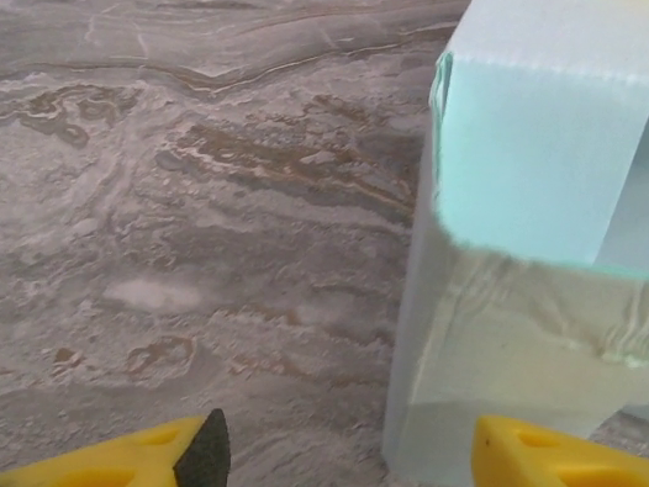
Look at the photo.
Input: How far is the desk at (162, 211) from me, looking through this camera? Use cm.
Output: 19.7 centimetres.
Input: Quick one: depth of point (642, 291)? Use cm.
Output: 6.3 centimetres.
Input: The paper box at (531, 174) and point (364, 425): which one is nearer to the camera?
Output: The paper box at (531, 174).
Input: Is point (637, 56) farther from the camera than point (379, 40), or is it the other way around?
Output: Point (379, 40).
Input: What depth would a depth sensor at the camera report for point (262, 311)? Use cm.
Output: 17.0 centimetres.
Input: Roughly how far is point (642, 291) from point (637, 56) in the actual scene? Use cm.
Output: 5.2 centimetres.
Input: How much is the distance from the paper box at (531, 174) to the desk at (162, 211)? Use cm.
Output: 14.7 centimetres.
